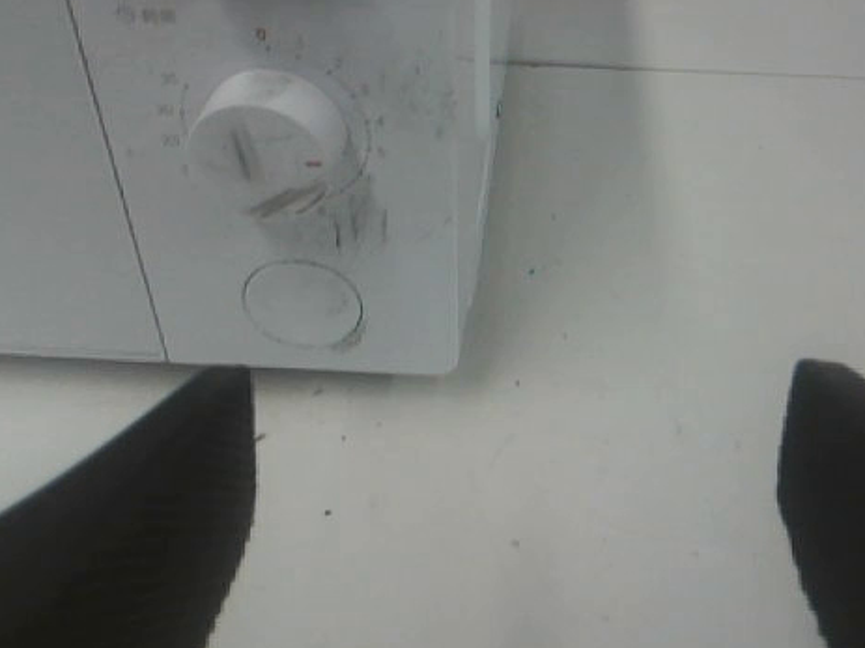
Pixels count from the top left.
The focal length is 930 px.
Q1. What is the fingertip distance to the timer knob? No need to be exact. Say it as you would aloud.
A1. thirteen centimetres

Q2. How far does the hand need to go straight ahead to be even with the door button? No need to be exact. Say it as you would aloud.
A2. fifteen centimetres

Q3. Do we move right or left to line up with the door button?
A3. left

